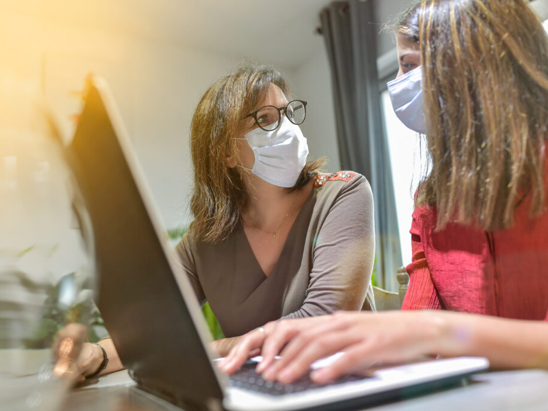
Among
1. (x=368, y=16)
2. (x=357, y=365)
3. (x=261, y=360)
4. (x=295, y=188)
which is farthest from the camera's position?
(x=368, y=16)

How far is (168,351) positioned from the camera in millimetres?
385

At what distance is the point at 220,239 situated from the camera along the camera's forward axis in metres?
1.13

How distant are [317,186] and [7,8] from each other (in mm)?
2521

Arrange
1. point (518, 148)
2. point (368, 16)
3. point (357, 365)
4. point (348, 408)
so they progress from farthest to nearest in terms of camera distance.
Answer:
point (368, 16) > point (518, 148) > point (357, 365) > point (348, 408)

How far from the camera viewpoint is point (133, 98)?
285 centimetres

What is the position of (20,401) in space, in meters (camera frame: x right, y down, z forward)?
(-0.19, 0.15, 0.32)

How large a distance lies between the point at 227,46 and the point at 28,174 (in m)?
2.66

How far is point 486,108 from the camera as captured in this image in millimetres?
626

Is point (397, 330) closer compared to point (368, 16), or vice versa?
point (397, 330)

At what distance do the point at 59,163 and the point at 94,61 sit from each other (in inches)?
110

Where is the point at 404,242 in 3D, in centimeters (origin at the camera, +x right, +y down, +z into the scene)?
(74, 21, 244)

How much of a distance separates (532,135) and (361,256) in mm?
468

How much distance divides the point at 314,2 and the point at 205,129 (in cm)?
187

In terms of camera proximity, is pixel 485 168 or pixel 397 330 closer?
pixel 397 330

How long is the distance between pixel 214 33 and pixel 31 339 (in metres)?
2.71

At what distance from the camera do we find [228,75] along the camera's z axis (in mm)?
1200

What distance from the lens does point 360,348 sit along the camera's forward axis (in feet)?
1.26

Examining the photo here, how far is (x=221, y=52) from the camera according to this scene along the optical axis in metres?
2.83

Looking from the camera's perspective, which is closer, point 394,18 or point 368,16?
point 394,18

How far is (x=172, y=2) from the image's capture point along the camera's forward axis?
258 centimetres

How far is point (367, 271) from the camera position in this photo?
995 millimetres

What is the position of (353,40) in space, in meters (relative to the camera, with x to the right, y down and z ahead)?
(0.47, -0.99, 2.59)
